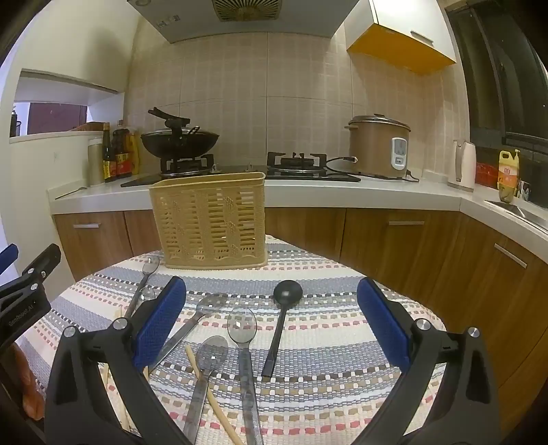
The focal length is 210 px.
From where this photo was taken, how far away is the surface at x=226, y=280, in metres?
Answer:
approx. 0.312 m
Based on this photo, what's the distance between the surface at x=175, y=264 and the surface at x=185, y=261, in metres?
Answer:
approx. 0.022 m
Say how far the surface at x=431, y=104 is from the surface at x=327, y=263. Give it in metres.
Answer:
approx. 1.253 m
